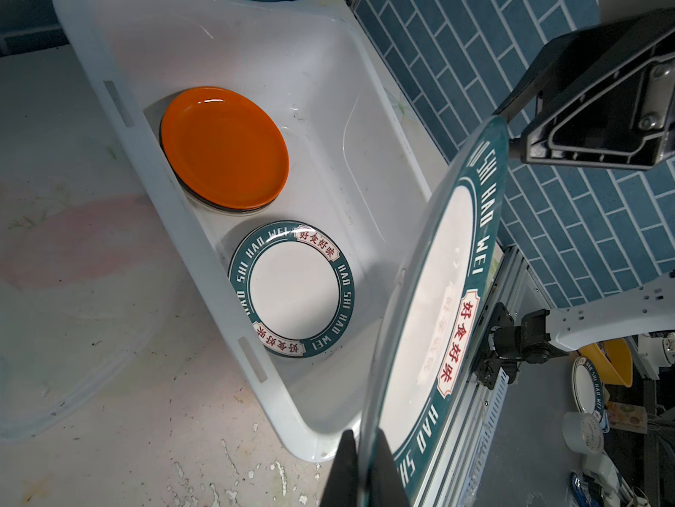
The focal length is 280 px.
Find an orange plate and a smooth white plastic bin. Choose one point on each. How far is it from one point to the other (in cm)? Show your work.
Orange plate: at (221, 138), depth ≈ 37.2 cm
Smooth white plastic bin: at (283, 53), depth ≈ 37.8 cm
Gap across the image ≈ 13.4 cm
Depth gap = 37.8 − 37.2 = 0.6 cm
Straight-line distance = √(gap across the image² + depth gap²) = √(13.4² + 0.6²) = 13.4 cm
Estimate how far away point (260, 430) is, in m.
0.355
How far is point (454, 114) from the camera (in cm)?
70.9
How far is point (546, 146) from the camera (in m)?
0.139
